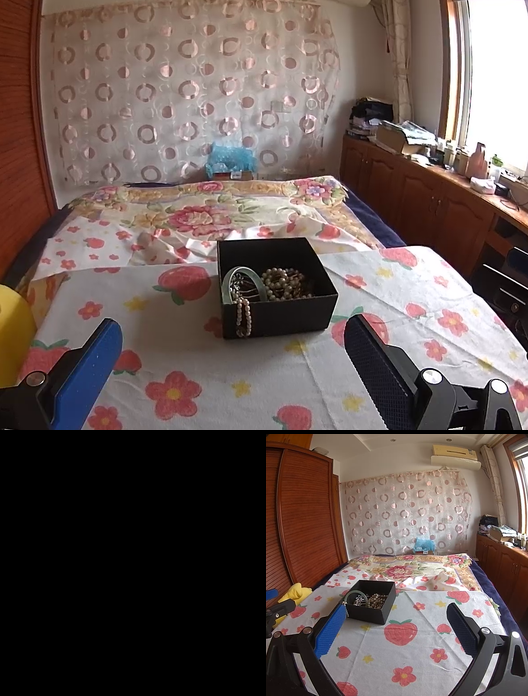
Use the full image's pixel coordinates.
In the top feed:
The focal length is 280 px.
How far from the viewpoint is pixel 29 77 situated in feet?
2.450

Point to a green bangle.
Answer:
[241, 279]

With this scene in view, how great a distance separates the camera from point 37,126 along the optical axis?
870 mm

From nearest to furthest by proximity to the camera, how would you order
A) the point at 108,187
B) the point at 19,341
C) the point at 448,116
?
the point at 19,341 → the point at 108,187 → the point at 448,116

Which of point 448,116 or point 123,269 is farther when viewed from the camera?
point 448,116

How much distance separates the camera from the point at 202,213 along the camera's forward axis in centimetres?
120.9

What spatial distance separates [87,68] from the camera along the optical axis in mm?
1535

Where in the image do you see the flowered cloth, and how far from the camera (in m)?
[216, 422], 0.193 m

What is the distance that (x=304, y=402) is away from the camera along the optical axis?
0.219 meters

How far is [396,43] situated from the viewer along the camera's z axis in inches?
67.20

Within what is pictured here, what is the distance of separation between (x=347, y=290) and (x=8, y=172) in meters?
1.118

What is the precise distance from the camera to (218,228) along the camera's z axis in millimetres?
1085

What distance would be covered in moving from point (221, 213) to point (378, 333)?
985 millimetres

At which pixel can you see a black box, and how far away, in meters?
[275,288], 0.342 meters

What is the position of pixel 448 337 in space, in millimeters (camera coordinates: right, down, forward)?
(258, 156, 289)

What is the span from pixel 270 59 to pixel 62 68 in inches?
61.97

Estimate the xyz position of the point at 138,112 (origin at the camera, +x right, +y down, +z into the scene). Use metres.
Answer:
(-0.898, -0.776, 1.799)

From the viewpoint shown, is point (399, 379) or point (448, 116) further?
point (448, 116)

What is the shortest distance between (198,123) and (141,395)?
200.7cm

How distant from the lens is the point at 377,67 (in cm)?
209.0
